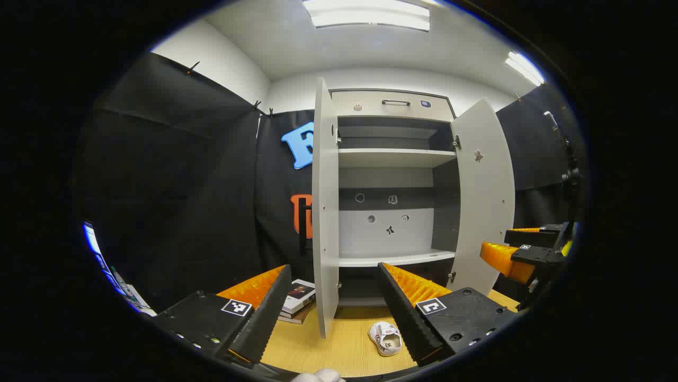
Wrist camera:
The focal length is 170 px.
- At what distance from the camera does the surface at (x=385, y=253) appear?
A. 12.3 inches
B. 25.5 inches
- B
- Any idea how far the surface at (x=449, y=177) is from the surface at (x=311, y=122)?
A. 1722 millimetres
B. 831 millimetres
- B
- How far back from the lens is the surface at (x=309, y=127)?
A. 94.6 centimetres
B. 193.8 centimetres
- A
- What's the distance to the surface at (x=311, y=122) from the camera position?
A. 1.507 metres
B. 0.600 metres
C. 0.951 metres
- C
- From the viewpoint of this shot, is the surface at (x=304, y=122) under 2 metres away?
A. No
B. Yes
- B
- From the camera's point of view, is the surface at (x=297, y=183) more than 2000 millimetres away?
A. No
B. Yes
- A
